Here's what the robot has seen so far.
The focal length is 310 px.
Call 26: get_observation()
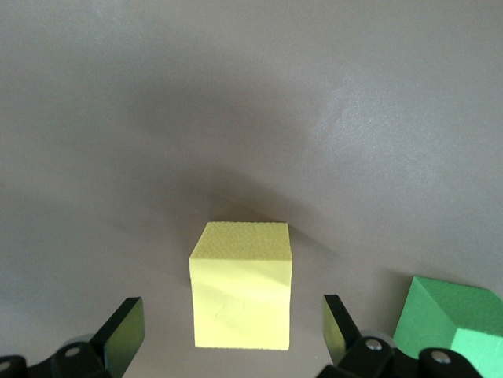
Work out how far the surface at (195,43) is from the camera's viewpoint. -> 0.200 m
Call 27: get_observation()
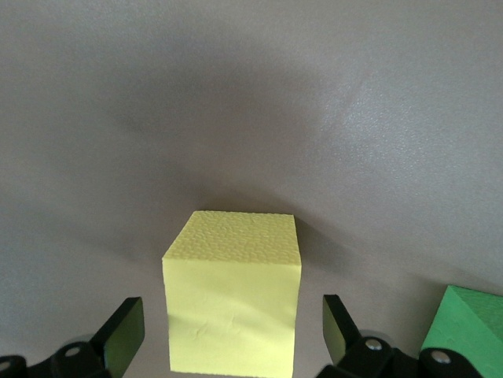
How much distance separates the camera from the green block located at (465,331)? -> 0.165 m
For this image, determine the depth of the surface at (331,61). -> 0.156 m
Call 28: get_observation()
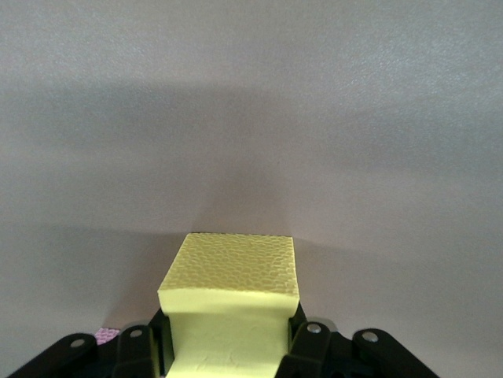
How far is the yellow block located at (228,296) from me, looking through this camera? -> 0.121 m
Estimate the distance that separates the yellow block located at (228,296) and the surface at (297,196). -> 0.070 m
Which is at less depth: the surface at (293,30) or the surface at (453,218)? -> The surface at (293,30)
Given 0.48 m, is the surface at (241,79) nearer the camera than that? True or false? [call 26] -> True
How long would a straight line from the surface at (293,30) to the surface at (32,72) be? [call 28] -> 0.136 m
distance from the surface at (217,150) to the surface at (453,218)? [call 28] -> 0.134 m
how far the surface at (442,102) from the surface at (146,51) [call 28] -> 0.148 m
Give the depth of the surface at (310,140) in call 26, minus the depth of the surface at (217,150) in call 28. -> 0.048 m
